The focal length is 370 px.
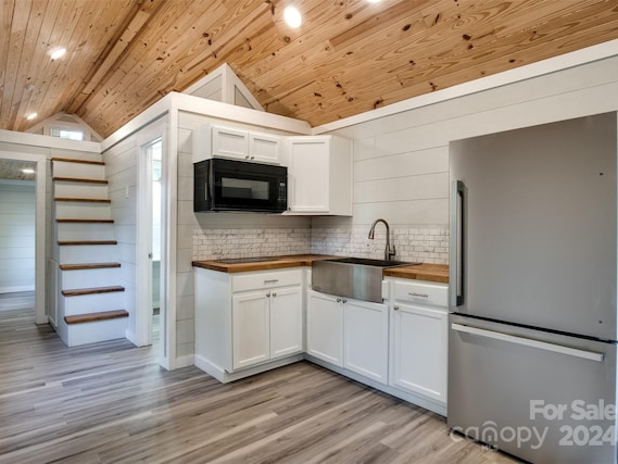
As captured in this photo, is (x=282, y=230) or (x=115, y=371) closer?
(x=115, y=371)

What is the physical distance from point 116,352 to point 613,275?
383 cm

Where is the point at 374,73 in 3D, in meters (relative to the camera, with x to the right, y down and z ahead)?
(0.52, -1.27, 2.99)

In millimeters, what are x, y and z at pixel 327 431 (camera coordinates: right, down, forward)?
(107, 1189, 2210)

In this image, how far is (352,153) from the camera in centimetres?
363

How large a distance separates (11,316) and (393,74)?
5602 millimetres

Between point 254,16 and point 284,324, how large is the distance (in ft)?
8.14

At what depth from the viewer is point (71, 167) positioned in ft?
15.0

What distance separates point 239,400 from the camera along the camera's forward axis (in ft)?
8.46

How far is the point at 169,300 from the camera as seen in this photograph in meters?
3.06

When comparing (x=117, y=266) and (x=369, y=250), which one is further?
(x=117, y=266)

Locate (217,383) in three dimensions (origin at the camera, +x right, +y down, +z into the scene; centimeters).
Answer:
(-71, 117, 285)

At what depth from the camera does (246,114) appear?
343 cm

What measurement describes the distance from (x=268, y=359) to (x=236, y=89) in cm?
256

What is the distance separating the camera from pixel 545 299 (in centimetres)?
184

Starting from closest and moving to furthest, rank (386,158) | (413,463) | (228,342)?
(413,463)
(228,342)
(386,158)

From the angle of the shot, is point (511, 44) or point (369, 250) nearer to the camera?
point (511, 44)

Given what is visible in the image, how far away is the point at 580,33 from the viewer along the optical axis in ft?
7.14

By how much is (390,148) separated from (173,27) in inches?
87.5

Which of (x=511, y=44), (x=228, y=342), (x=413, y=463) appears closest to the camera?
(x=413, y=463)

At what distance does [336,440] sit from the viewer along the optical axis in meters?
2.12

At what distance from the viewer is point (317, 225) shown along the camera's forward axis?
404 cm

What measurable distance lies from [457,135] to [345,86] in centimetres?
104
